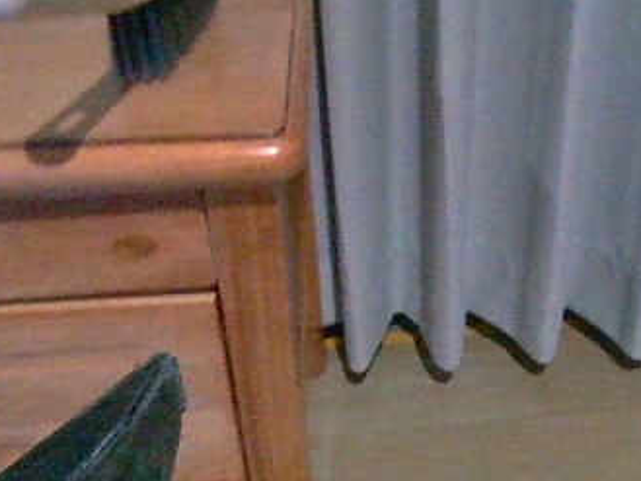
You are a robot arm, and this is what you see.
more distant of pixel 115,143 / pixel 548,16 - pixel 548,16
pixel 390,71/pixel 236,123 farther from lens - pixel 390,71
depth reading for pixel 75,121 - 42.8 cm
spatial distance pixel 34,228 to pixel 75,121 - 6.0 cm
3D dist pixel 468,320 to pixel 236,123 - 71.0 cm
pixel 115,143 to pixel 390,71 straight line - 43.5 cm
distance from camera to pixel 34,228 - 42.9 cm
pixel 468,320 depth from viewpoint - 105.8 cm
